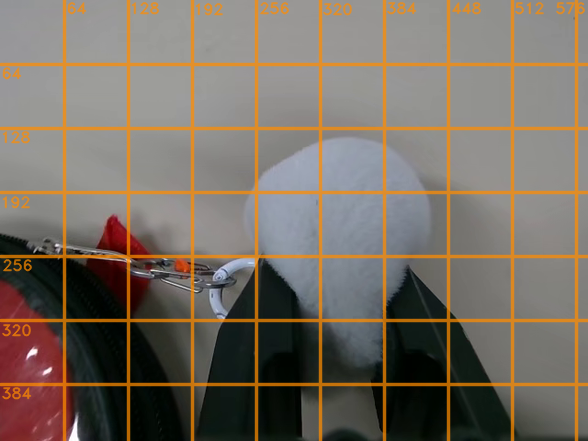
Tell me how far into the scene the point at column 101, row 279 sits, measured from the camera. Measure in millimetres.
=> 107 millimetres.
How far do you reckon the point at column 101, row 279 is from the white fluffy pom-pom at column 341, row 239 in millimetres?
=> 78 millimetres.
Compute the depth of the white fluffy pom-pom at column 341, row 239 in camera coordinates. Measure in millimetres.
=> 66 millimetres.
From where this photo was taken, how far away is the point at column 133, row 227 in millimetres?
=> 127 millimetres.
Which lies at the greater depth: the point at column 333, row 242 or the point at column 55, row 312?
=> The point at column 55, row 312.
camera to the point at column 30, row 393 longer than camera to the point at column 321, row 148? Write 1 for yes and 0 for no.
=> 1
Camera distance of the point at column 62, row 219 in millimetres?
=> 132 millimetres.
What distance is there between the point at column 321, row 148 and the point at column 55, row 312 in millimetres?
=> 82 millimetres.
